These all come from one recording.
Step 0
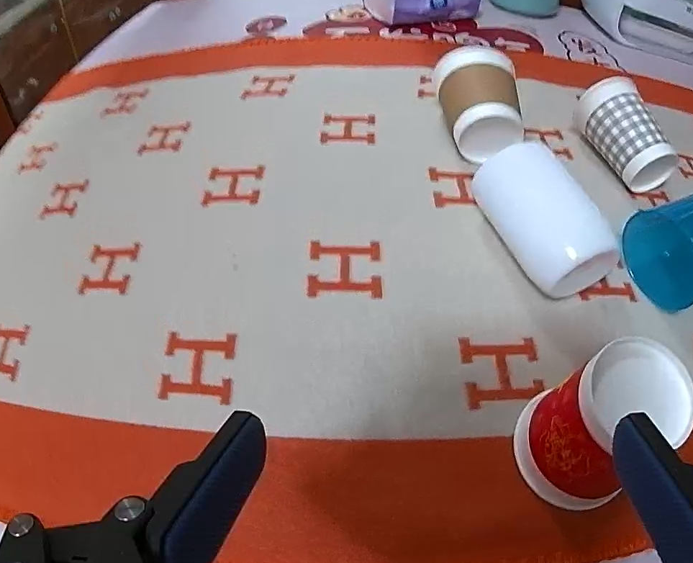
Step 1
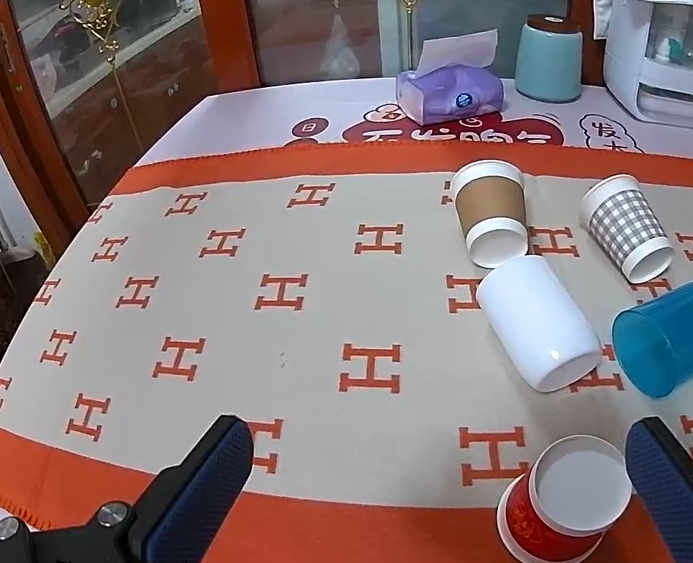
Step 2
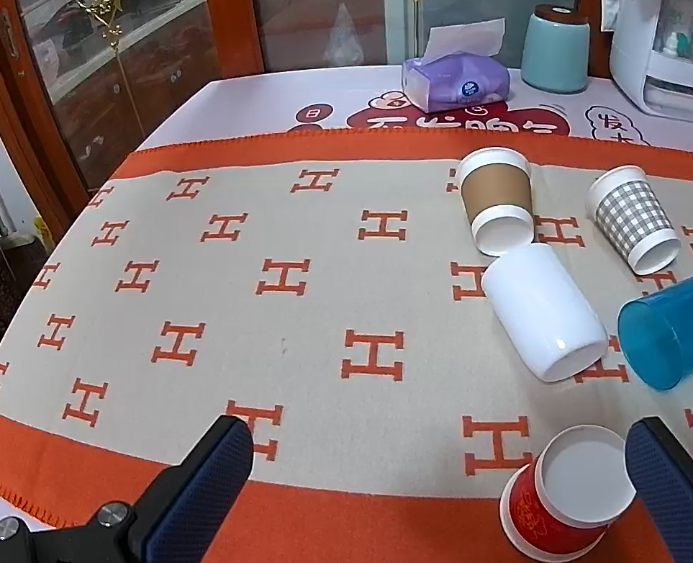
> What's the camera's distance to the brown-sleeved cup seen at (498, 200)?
About 355mm
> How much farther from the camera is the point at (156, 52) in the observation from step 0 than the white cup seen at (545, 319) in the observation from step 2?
229mm
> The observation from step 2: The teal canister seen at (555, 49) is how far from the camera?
About 559mm
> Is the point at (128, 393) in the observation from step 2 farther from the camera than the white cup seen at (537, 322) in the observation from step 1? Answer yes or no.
Yes
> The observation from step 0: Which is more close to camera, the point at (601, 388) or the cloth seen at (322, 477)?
The point at (601, 388)
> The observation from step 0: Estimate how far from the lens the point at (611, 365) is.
About 150mm
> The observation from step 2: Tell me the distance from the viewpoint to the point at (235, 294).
About 396mm
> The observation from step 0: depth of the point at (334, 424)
About 221mm
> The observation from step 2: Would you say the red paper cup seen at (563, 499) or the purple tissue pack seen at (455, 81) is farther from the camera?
The purple tissue pack
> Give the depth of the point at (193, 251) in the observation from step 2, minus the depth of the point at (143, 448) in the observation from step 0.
233mm
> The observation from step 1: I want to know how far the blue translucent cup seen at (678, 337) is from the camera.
About 236mm
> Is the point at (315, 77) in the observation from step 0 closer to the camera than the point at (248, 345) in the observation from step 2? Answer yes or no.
No
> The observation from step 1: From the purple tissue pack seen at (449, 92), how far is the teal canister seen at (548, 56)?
About 183mm
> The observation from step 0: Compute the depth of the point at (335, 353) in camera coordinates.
About 244mm
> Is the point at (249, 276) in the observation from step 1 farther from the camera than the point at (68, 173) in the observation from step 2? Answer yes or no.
No
